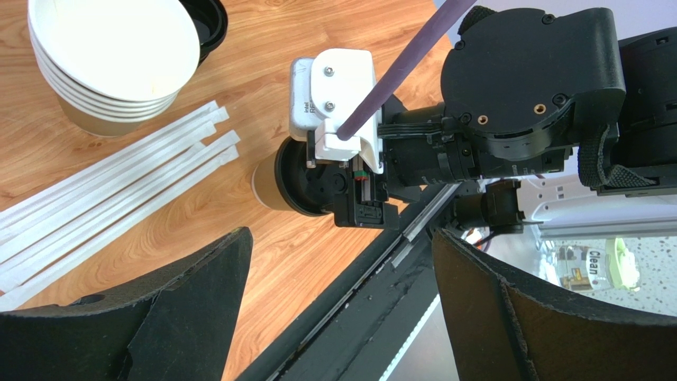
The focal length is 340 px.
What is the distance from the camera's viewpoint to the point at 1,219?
26.5 centimetres

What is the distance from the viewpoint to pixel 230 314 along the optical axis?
122 mm

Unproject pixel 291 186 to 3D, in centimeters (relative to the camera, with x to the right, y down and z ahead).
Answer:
(-5.0, -0.8, 33.1)

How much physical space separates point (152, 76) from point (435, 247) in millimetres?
201

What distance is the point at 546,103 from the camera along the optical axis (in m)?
0.141

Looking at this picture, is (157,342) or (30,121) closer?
(157,342)

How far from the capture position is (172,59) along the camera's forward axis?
0.226 metres

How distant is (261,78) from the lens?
0.433m

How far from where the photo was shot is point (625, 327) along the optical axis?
4.8cm

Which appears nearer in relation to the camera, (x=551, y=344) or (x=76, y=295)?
(x=551, y=344)

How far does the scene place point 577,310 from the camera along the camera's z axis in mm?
66

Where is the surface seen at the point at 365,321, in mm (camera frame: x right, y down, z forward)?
(31, 179, 479)

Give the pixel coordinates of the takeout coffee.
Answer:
(268, 187)

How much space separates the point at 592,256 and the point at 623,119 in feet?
2.571

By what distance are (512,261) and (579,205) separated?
13.05 inches

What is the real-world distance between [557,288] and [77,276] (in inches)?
13.81

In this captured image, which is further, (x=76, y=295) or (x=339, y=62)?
(x=76, y=295)

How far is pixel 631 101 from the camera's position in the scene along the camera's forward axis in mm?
179
